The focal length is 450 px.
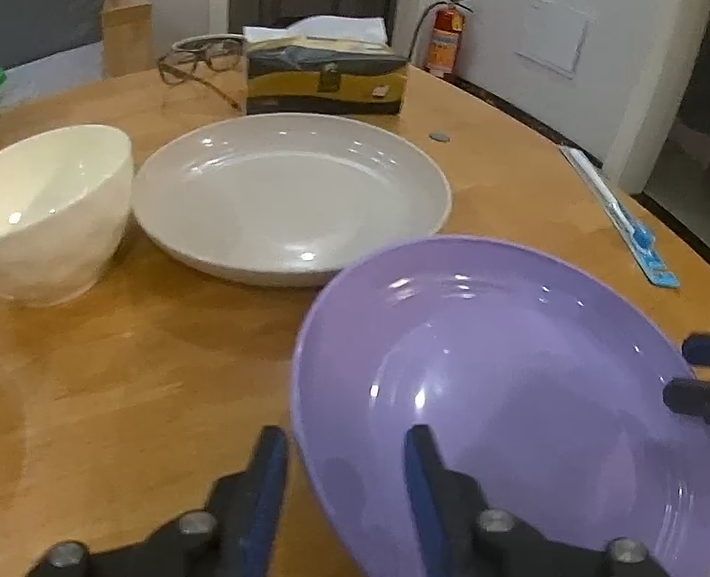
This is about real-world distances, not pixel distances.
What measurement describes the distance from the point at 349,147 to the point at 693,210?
205.4cm

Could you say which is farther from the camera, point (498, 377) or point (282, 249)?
point (282, 249)

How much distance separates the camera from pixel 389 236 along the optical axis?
10.65 inches

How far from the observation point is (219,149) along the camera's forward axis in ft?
1.042

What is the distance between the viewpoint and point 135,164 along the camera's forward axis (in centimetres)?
32.8

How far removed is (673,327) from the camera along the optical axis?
256 mm

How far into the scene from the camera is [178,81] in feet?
1.614

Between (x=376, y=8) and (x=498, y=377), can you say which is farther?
(x=376, y=8)

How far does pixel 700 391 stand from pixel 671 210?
1883 millimetres

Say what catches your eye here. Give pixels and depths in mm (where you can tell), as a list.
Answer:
- round wooden table (115,354): 191 mm
- cream faceted bowl (41,216)
- wide pale grey plate (290,194): 300 mm
- round glossy purple plate (508,412): 182 mm

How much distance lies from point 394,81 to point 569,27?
4.917 feet

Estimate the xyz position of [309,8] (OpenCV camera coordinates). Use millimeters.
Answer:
(-212, -1364, 1851)

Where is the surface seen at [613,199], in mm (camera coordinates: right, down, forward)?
(246, -88, 370)

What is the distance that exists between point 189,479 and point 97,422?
5.1 cm

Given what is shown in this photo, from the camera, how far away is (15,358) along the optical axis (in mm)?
179

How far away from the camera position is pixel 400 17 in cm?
200.7

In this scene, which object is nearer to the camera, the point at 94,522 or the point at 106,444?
the point at 94,522

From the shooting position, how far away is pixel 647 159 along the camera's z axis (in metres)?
1.462
